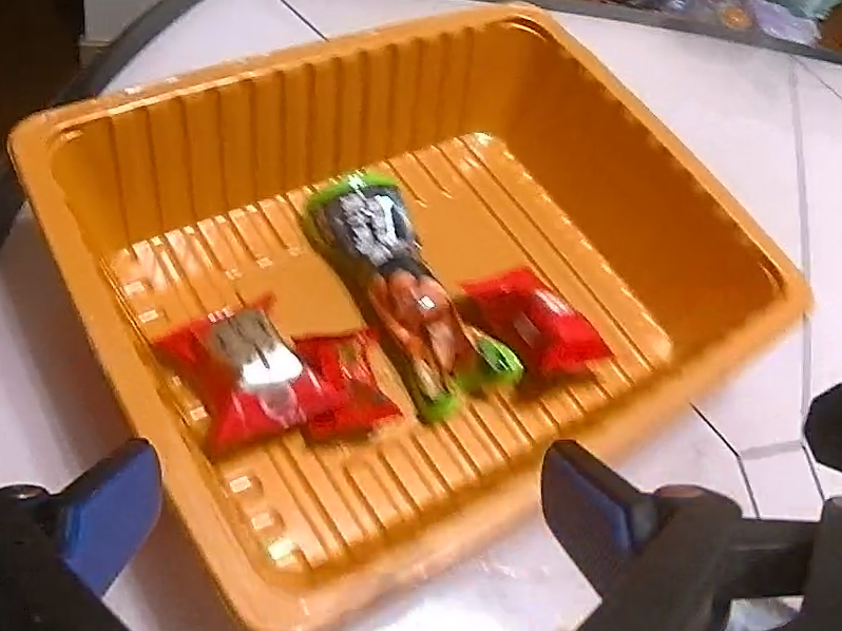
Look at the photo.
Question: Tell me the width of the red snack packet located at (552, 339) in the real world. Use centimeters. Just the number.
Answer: 2.9

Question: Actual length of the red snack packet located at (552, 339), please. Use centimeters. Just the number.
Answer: 5.6

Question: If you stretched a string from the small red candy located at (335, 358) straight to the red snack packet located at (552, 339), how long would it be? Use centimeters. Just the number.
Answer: 8.7

